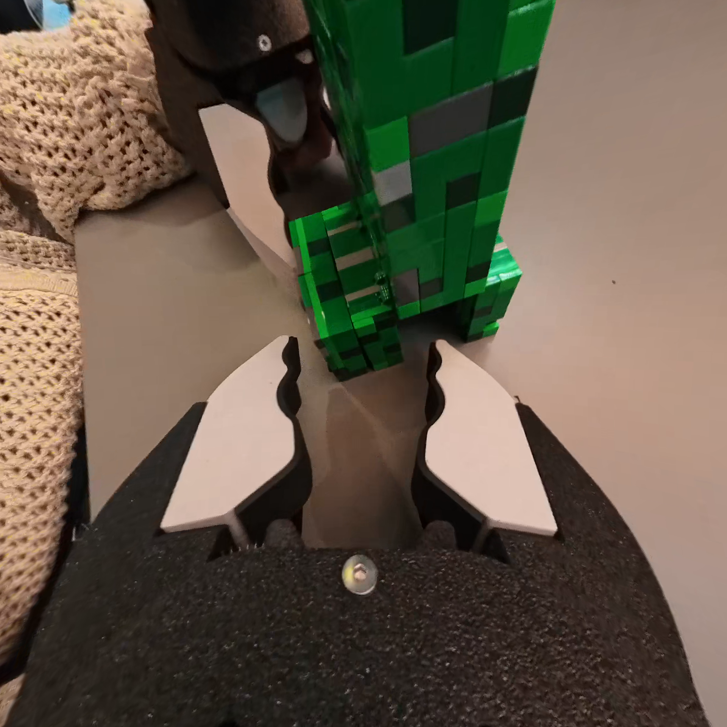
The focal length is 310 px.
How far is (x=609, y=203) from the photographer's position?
16.8cm

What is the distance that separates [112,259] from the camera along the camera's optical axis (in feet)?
0.765

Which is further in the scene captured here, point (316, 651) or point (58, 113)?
point (58, 113)

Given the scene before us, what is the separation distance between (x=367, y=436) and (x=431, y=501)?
0.078m

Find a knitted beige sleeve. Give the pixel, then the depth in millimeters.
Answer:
(59, 197), 236 millimeters

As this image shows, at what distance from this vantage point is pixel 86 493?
8.50 inches

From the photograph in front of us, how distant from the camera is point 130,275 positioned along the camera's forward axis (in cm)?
22.3

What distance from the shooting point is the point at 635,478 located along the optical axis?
12.2cm

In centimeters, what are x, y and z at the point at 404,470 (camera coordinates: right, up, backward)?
(1.9, -4.9, -14.0)

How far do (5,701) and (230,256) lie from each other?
0.857 ft

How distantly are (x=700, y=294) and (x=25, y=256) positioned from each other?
1.426ft

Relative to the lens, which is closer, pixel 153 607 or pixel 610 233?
pixel 153 607

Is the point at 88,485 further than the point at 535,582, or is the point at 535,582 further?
the point at 88,485

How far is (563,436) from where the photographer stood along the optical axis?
0.433 feet

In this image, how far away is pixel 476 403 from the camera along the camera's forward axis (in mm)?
90

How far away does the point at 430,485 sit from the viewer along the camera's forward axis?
70mm

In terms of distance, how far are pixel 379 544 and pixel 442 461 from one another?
0.080m

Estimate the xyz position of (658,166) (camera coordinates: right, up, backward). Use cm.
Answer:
(16.5, 11.0, -17.0)
